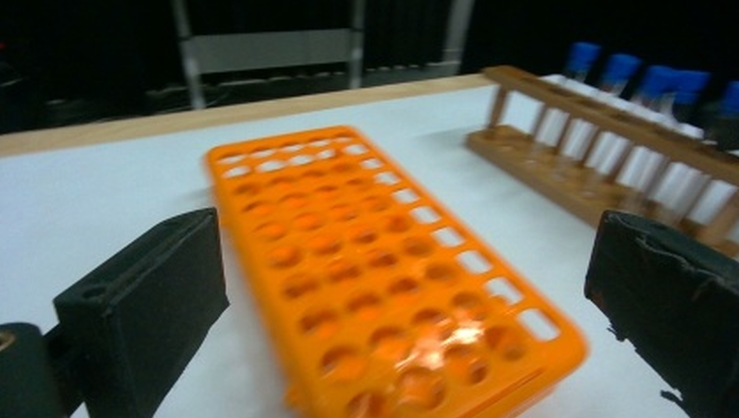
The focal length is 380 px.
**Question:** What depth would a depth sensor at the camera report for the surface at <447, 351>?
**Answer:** approx. 163mm

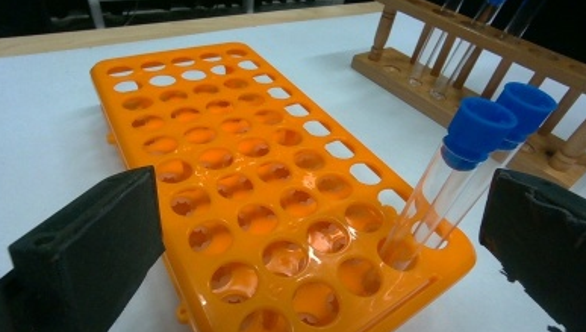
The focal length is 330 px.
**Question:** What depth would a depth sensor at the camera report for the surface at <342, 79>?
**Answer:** approx. 365mm

